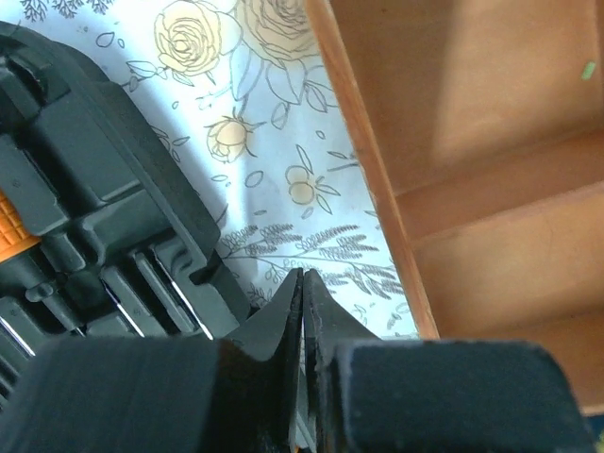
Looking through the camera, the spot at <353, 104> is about 0.097 meters away.
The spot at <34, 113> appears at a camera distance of 0.133 meters.
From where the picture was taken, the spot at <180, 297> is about 0.160 meters away.
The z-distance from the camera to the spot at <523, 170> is 0.128 meters.
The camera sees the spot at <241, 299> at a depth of 0.175 meters.
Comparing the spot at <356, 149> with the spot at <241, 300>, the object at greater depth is the spot at <241, 300>.
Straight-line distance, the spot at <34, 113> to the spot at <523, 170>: 0.176 meters.
